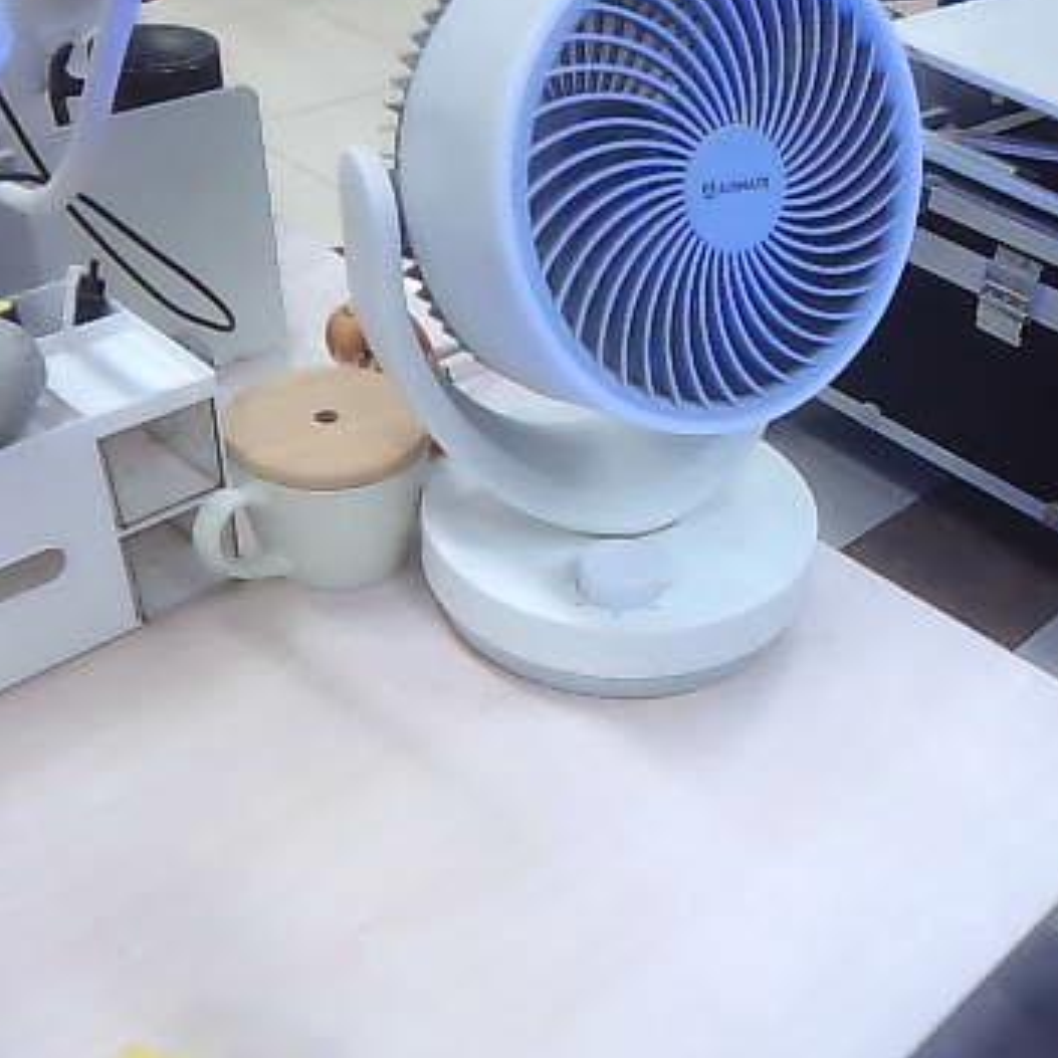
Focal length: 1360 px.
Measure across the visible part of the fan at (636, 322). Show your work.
Physical span ≈ 22.6 cm
Edge pixels: (363, 322), (875, 322)
Span in pixels = 875 - 363 = 512 px
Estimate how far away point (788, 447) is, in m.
2.180
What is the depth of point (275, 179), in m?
2.794
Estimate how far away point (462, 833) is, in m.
0.599
